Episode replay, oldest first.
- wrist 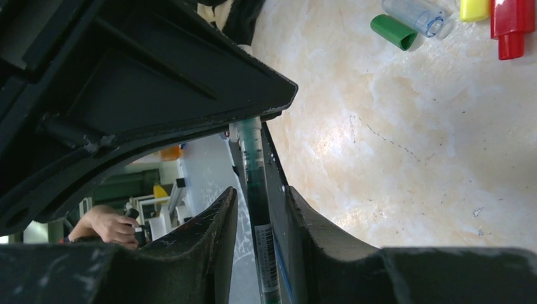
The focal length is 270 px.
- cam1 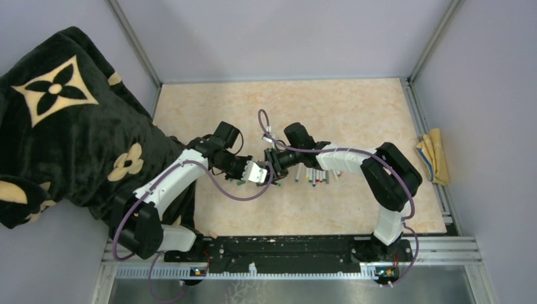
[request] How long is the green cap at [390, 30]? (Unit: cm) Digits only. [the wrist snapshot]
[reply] 3.0
